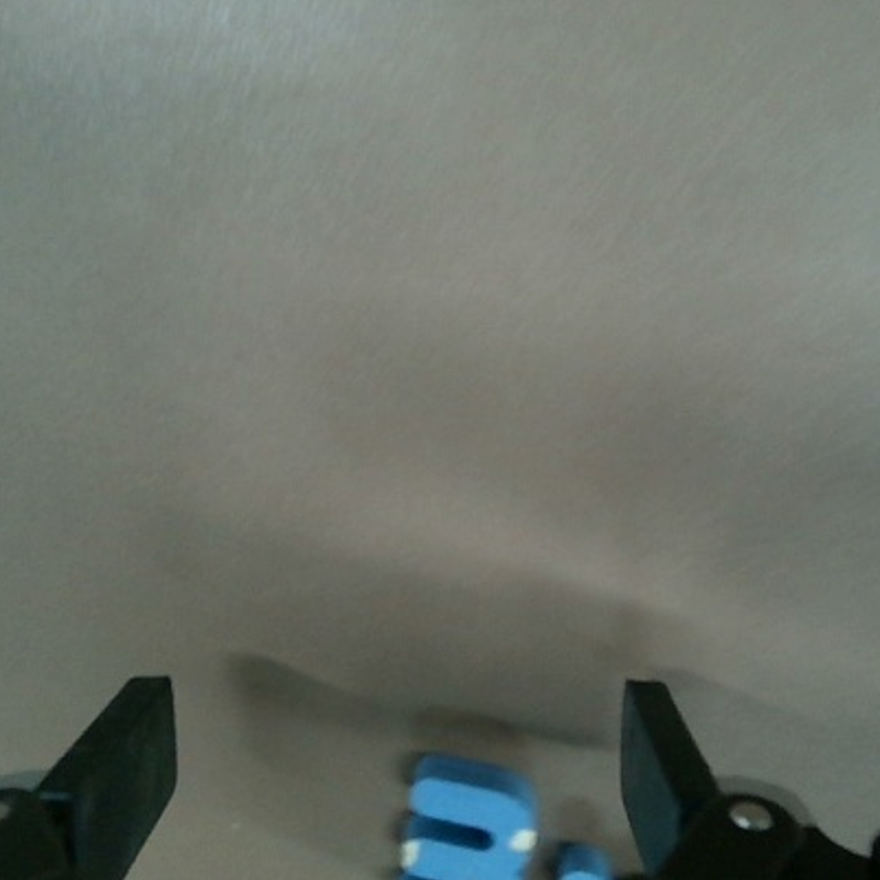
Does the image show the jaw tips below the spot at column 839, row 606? Yes.
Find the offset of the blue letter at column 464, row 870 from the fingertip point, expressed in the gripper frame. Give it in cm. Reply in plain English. Should be 1.3 cm right, 2.3 cm down and 0.7 cm back.
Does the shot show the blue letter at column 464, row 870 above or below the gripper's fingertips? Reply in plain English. The blue letter at column 464, row 870 appears below the gripper's fingertips in the shot.
